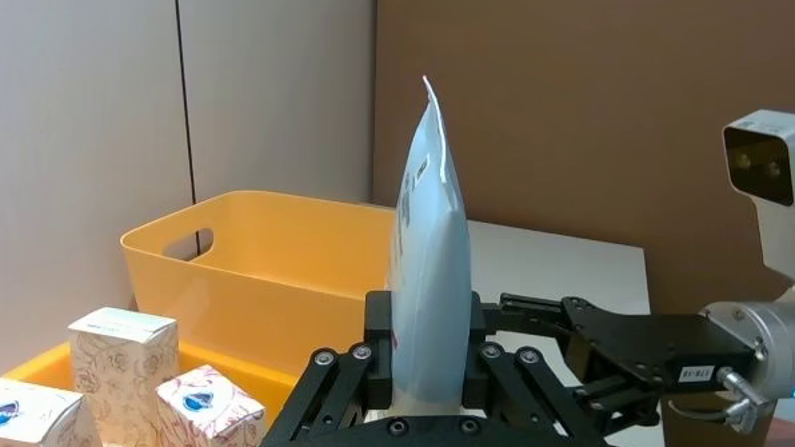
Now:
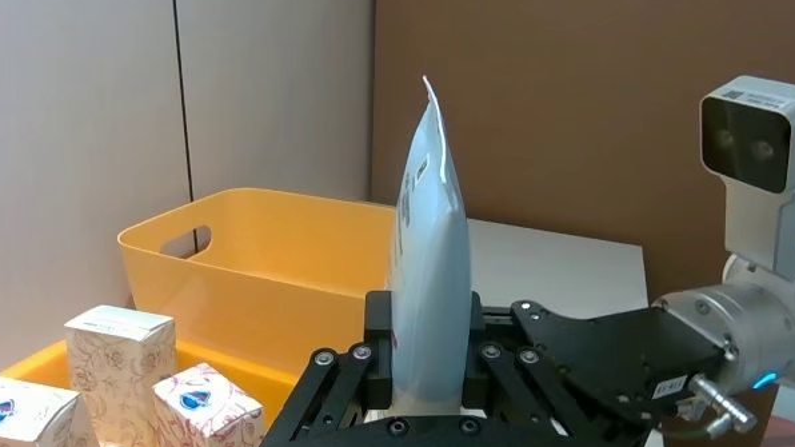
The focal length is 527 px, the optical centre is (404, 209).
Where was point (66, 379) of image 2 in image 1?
[69, 381]
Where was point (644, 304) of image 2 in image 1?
[646, 306]
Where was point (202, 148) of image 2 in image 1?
[204, 151]
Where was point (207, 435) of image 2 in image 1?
[210, 436]
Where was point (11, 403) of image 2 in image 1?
[16, 405]
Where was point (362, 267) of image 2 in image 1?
[363, 269]
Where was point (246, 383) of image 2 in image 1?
[248, 385]
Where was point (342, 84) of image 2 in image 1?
[343, 87]
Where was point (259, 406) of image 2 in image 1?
[261, 407]
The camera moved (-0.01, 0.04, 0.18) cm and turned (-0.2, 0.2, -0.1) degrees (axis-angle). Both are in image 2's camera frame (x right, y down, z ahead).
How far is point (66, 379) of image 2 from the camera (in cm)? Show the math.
Same point in image 1: (69, 381)
Lens distortion: small
With the camera's turn undone = (69, 381) rotated by (0.2, -0.2, 0.1) degrees = (66, 379)
Parallax in x = 66 - 66 = 0 px, too small to triangulate
Estimated depth ≈ 41.6 cm
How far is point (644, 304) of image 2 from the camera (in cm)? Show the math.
Same point in image 1: (646, 306)
Lens distortion: small
With the camera's turn undone = (646, 306) rotated by (0.2, -0.2, 0.1) degrees = (643, 304)
Parallax in x = 643 - 644 = -1 px, too small to triangulate
Estimated depth ≈ 64.5 cm
